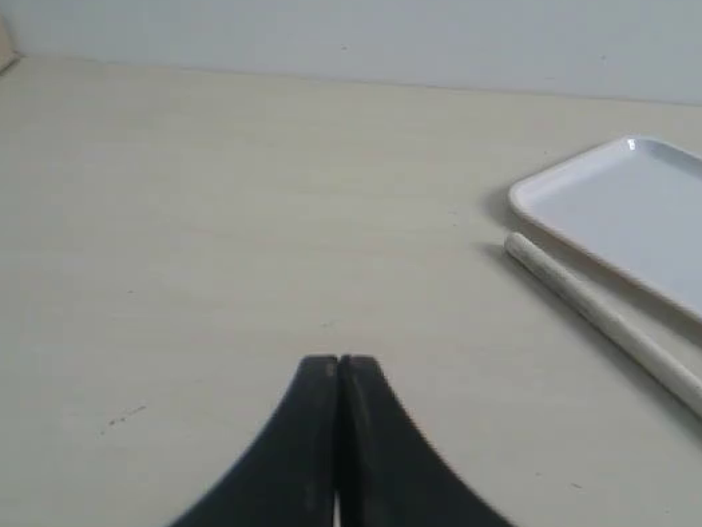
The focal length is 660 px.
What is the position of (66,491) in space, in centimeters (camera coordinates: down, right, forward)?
(9.8, -12.3, 29.1)

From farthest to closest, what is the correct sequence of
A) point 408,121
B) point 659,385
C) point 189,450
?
point 408,121
point 659,385
point 189,450

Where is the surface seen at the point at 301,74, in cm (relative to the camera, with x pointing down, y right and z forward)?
(-19.1, -5.0, 65.4)

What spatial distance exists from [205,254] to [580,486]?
25.3 centimetres

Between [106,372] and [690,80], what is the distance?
597 mm

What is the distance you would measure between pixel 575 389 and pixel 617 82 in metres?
0.410

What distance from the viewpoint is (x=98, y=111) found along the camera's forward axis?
57.1 centimetres

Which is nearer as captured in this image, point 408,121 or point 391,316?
point 391,316

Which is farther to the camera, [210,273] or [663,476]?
[210,273]

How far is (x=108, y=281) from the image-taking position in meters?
0.399

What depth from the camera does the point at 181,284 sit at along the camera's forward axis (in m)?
0.401

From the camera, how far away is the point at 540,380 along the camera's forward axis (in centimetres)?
35.9

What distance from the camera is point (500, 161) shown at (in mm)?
546

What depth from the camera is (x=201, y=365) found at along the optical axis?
351 mm

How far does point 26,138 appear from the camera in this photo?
52.5 cm

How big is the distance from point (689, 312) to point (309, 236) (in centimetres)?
24.0

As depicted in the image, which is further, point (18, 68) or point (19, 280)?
point (18, 68)

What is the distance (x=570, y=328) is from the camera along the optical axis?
392 mm

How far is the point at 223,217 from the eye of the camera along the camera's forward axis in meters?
0.458

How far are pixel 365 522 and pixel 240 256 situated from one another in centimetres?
36.3

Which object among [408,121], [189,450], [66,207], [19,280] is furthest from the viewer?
[408,121]

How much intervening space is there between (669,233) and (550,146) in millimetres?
135

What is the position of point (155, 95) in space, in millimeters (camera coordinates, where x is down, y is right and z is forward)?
(-156, -182, 604)
